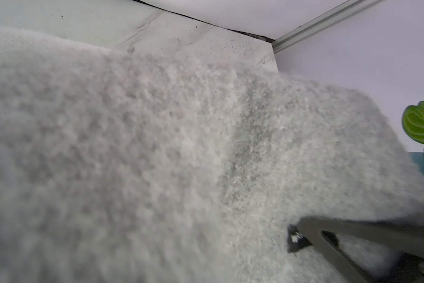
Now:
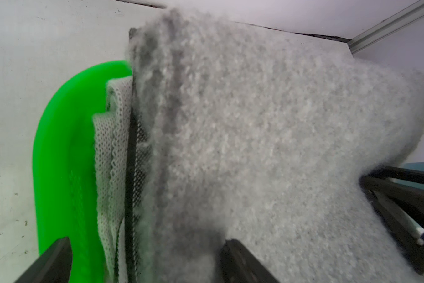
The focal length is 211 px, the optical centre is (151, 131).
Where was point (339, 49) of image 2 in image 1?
[264, 49]
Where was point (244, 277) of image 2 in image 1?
on the gripper
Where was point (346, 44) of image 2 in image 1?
[271, 44]
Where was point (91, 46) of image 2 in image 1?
out of view
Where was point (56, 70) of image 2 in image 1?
out of view
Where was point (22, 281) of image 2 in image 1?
on the gripper
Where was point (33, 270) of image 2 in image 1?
on the gripper
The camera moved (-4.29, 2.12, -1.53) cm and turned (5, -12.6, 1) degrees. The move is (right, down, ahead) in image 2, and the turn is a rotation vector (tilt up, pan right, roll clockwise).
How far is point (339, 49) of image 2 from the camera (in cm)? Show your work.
Same point in image 1: (264, 49)
Lens distortion: small, but non-square pixels can throw off triangulation
Estimated depth ≈ 51.2 cm
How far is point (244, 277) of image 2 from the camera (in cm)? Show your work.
Same point in image 1: it moves with the camera, so can't triangulate
Estimated depth ≈ 7.3 cm
